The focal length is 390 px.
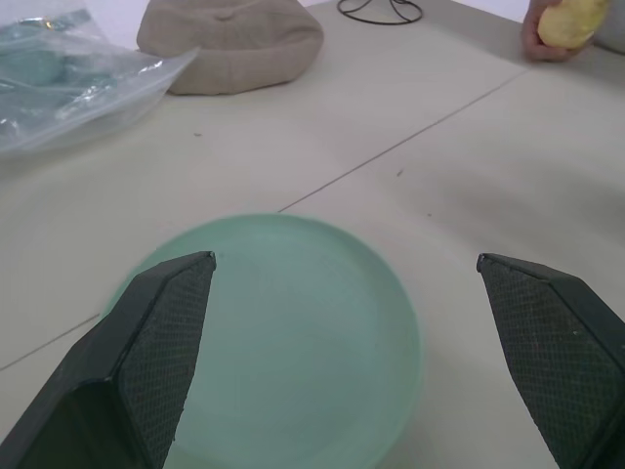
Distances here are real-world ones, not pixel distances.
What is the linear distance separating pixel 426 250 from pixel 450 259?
20 mm

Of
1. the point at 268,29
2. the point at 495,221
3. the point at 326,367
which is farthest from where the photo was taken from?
the point at 268,29

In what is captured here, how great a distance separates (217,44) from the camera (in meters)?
0.466

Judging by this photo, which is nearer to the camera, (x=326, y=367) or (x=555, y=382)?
(x=555, y=382)

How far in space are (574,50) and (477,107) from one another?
8.97 inches

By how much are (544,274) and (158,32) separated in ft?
1.695

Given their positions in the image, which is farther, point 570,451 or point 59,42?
point 59,42

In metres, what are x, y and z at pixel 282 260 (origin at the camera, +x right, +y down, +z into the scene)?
(-0.022, 0.017, 0.289)

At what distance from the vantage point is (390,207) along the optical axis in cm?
34.0

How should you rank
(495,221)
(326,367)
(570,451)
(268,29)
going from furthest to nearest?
(268,29)
(495,221)
(326,367)
(570,451)

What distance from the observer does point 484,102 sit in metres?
0.485

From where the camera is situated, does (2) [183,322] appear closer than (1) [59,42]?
Yes

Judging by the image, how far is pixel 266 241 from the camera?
0.298 m

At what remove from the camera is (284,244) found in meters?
0.297

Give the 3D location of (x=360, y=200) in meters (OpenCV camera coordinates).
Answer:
(0.043, -0.032, 0.345)

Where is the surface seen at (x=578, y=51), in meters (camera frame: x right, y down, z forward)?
(0.393, -0.275, 0.562)

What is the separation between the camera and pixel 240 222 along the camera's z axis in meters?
0.306

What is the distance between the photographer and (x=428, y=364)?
237mm

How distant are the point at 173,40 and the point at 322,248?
0.344 meters

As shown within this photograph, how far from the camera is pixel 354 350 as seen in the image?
24.2 centimetres

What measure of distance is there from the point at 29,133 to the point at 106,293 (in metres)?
0.210

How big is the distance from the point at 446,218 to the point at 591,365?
281mm

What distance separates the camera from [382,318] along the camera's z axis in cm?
25.7
